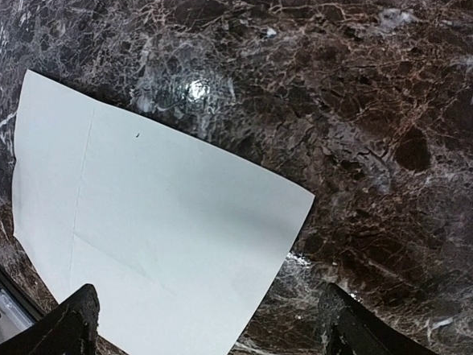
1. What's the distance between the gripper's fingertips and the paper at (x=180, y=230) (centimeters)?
5.6
